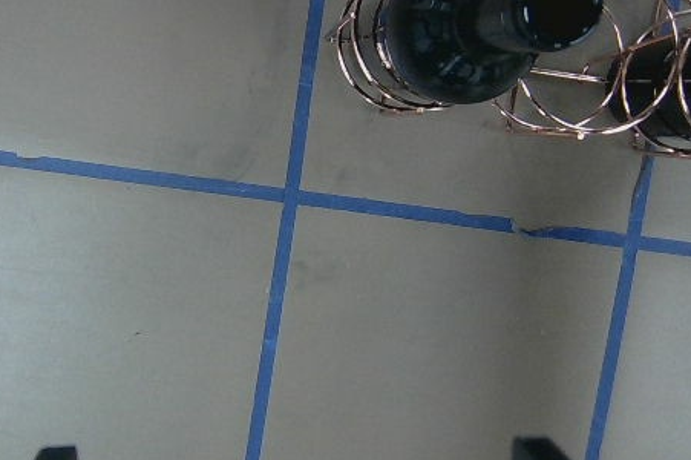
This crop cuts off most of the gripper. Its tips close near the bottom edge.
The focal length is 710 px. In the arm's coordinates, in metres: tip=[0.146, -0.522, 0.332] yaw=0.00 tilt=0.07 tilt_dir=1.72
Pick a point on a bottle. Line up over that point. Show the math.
Bottle: pixel (465, 26)
Spot straight below the gripper: (262, 266)
Offset right in the image ≈ 0.081 m
Offset up in the image ≈ 0.123 m
Image right, in the arm's axes = (cos(yaw), sin(yaw)) = (cos(0.00), sin(0.00)) = (1.000, 0.000)
Image up, in the arm's axes = (-sin(yaw), cos(yaw)) = (0.000, 1.000)
Move = offset right × image right + offset up × image up = 0.081 × (1.000, 0.000) + 0.123 × (0.000, 1.000) = (0.081, 0.123) m
Target = tip + move = (0.146, -0.522) + (0.081, 0.123) = (0.227, -0.399) m
Distance to move = √(0.081² + 0.123²) = 0.147 m
Lined up already (within 0.02 m)? 0.147 ≥ 0.02, so no
